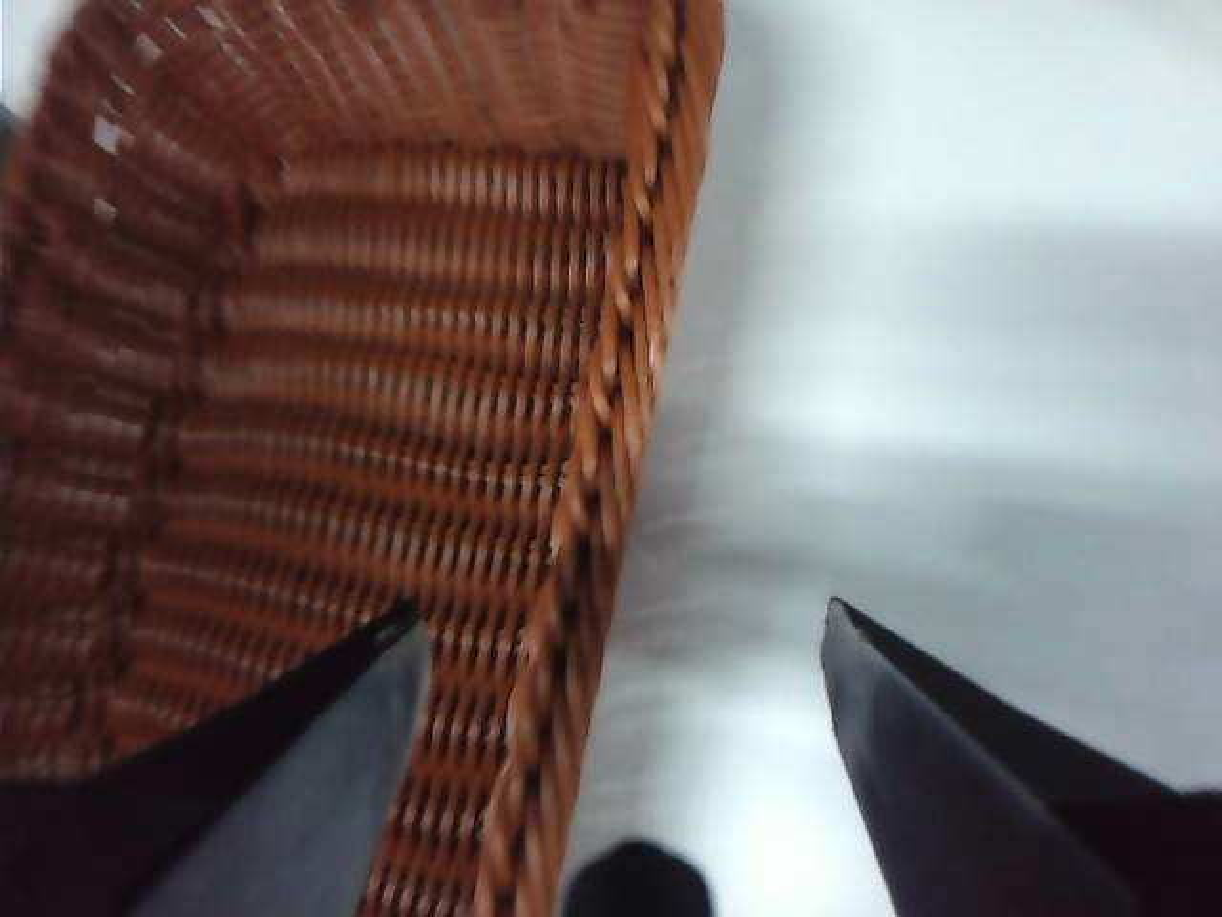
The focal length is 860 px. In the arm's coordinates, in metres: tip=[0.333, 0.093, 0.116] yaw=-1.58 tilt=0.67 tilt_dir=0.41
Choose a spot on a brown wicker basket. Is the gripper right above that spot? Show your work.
Brown wicker basket: at (346, 253)
Going straight down, the gripper lands at: (733, 639)
Gap right in the picture: about -0.116 m
Gap up in the picture: about 0.116 m
Picture right, in the arm's axes = (cos(yaw), sin(yaw)) = (cos(-1.58), sin(-1.58)) = (-0.009, -1.000)
Picture up, in the arm's axes = (-sin(yaw), cos(yaw)) = (1.000, -0.009)
Move = gap right * picture right + gap up * picture up = -0.116 * (-0.009, -1.000) + 0.116 * (1.000, -0.009) = (0.117, 0.115) m
Goal = tip + move = (0.333, 0.093) + (0.117, 0.115) = (0.450, 0.208) m
Distance to move = sqrt(0.117^2 + 0.115^2) = 0.164 m
Lined up (within 0.02 m)? 0.164 >= 0.02, so no
